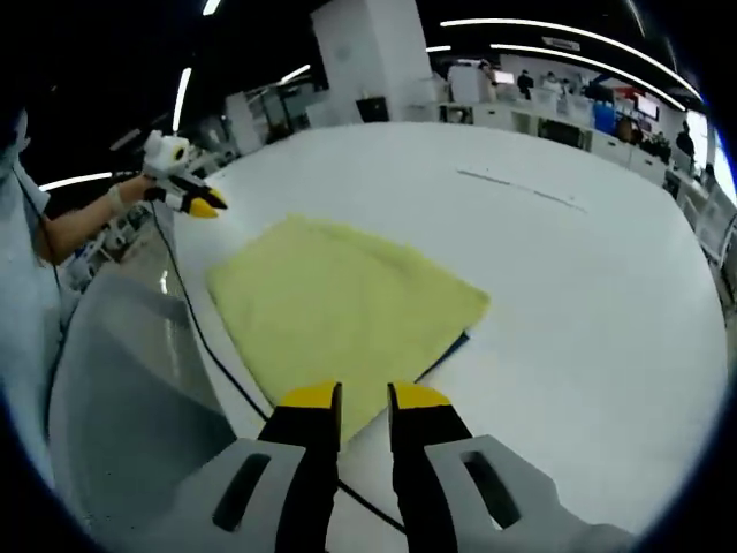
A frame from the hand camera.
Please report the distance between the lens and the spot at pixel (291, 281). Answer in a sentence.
I'd estimate 12.1 in.
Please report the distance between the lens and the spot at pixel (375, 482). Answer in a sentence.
I'd estimate 5.0 in.
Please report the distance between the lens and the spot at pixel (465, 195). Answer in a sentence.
I'd estimate 15.2 in.
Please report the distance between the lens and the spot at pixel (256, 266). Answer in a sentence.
I'd estimate 13.8 in.
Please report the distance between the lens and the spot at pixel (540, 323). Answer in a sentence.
I'd estimate 7.3 in.
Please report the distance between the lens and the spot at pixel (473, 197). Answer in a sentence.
I'd estimate 14.9 in.
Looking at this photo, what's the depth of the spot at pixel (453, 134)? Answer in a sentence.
It's about 30.1 in away.
